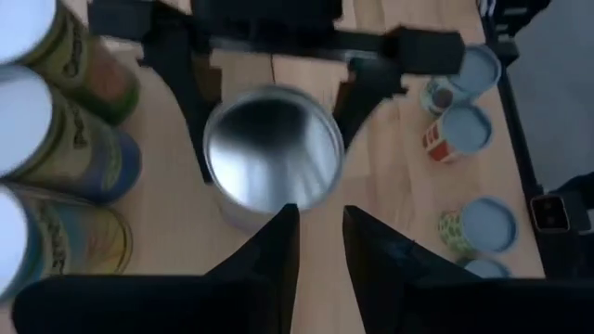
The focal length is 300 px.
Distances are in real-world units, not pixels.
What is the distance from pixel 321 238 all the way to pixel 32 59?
31.6cm

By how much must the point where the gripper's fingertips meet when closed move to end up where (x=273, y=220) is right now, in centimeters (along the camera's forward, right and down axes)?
(-1.9, -1.8, -0.4)

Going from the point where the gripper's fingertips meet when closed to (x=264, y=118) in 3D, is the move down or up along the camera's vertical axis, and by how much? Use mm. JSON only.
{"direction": "up", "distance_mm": 46}

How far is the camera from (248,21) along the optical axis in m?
0.15

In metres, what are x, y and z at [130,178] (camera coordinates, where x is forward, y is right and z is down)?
(0.243, -0.137, 0.007)

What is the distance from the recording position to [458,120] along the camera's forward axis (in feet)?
1.20

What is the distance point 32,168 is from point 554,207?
1.593 ft

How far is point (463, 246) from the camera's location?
0.34 meters

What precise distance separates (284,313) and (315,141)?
4.12 inches

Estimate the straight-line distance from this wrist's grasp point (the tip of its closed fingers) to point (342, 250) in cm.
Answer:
28.4

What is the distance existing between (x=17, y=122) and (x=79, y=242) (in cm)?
7.6

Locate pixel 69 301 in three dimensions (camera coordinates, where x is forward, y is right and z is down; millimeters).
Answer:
(35, -27, 16)

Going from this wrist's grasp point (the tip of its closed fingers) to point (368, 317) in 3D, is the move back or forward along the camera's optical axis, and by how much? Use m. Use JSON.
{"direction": "back", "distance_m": 0.028}

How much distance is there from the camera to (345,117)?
0.16m

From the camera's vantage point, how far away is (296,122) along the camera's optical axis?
6.20 inches

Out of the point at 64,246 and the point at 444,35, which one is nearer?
the point at 444,35

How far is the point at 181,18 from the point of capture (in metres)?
0.16

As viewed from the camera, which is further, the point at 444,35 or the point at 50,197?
the point at 50,197

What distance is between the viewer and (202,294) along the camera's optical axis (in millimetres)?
35

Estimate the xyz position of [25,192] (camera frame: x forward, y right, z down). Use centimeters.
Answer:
(16.4, -15.1, 1.3)

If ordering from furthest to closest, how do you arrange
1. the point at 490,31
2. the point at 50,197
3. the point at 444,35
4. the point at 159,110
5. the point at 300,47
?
1. the point at 490,31
2. the point at 159,110
3. the point at 50,197
4. the point at 300,47
5. the point at 444,35

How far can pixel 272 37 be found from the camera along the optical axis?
158 mm

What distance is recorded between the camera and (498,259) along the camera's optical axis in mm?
375

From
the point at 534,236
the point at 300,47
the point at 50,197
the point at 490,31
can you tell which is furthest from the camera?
the point at 490,31

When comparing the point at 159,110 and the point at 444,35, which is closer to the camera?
the point at 444,35

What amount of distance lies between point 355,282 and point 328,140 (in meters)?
0.08

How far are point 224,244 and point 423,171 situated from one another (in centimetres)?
28.7
